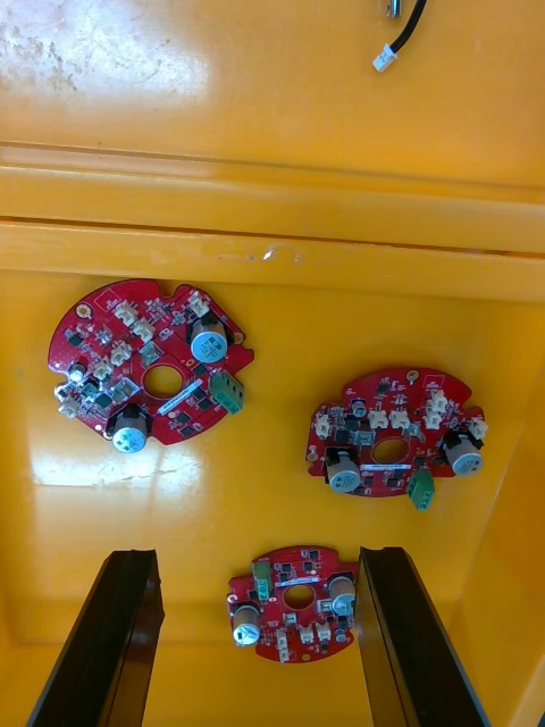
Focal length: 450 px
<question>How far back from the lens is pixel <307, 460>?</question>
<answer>9.5 inches</answer>
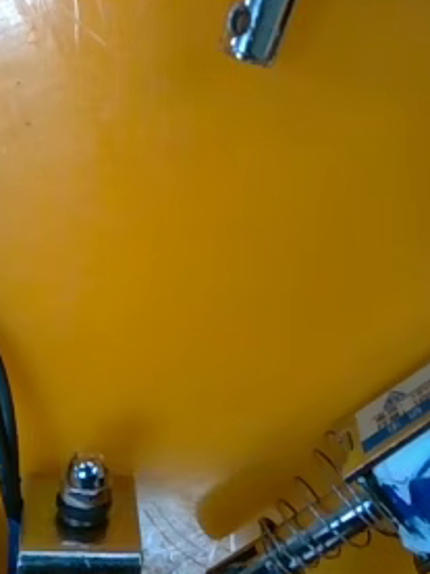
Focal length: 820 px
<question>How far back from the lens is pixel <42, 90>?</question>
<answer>3.3 inches</answer>
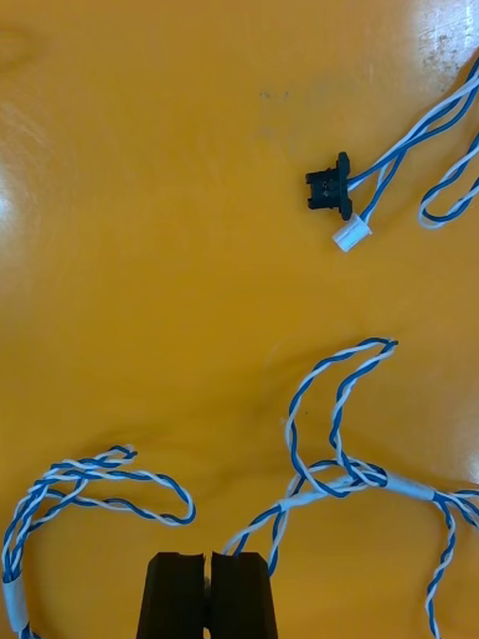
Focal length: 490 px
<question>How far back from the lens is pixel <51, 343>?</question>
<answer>5.1 inches</answer>
